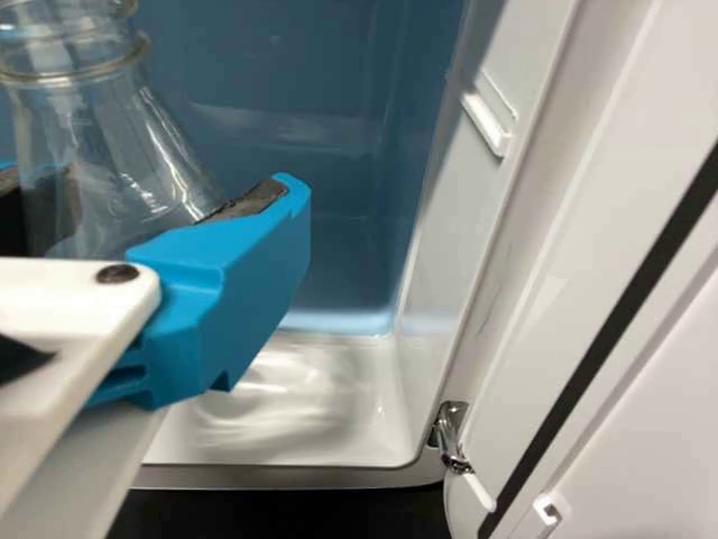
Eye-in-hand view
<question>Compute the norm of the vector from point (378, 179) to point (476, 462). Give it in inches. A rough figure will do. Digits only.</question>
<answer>9</answer>
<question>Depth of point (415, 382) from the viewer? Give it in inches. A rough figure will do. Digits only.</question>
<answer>9</answer>
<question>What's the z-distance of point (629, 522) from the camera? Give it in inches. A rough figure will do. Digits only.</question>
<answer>5</answer>
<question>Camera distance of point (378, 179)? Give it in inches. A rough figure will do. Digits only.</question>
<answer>15</answer>
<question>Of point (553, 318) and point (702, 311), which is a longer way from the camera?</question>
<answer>point (553, 318)</answer>
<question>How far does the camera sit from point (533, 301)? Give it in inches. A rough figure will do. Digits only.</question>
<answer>6</answer>
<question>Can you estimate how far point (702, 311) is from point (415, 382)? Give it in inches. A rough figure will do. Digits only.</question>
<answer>6</answer>
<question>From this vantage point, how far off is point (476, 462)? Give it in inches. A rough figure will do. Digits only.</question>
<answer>8</answer>
